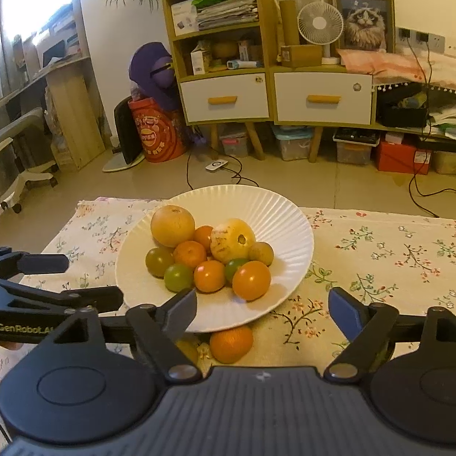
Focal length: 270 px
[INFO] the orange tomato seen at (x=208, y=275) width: 3.0 cm
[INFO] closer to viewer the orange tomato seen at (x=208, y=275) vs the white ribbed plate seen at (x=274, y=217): the orange tomato
